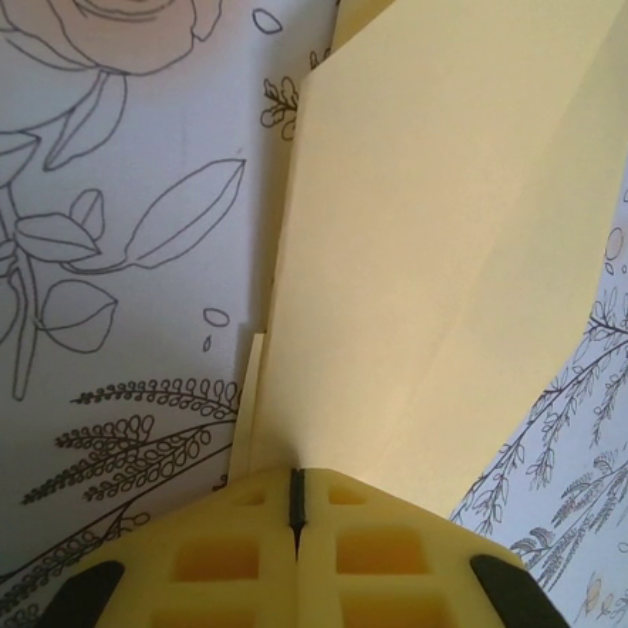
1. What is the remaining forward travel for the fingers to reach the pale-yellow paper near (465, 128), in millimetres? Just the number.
32
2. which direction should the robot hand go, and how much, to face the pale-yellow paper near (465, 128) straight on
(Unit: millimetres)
30 right and 55 up
